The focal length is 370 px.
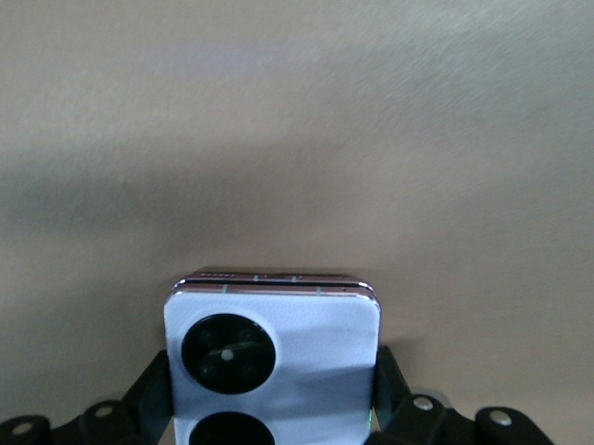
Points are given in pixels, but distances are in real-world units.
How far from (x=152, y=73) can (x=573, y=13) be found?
0.134 meters

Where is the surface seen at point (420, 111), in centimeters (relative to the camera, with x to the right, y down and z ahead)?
(4.1, -3.7, 12.2)

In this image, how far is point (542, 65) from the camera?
0.391ft

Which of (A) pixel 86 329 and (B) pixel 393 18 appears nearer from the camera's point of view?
(B) pixel 393 18

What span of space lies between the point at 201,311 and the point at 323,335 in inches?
1.65

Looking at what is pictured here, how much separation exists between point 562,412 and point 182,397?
0.507 feet

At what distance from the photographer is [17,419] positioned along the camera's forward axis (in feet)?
0.333

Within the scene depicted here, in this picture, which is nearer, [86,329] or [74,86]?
[74,86]

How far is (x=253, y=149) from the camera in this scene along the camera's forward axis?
0.409ft

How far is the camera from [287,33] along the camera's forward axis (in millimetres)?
116

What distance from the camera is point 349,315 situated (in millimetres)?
125

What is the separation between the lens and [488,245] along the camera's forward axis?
0.134m

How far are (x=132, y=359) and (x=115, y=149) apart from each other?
80mm

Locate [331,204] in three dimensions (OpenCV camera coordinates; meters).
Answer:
(0.012, -0.006, 0.130)

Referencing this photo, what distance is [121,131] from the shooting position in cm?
12.3

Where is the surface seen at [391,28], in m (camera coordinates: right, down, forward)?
(0.030, -0.061, 0.116)

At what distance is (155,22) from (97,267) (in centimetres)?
8.5

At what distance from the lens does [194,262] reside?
13.3 centimetres

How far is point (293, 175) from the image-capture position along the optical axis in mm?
127

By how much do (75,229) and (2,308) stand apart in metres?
0.043
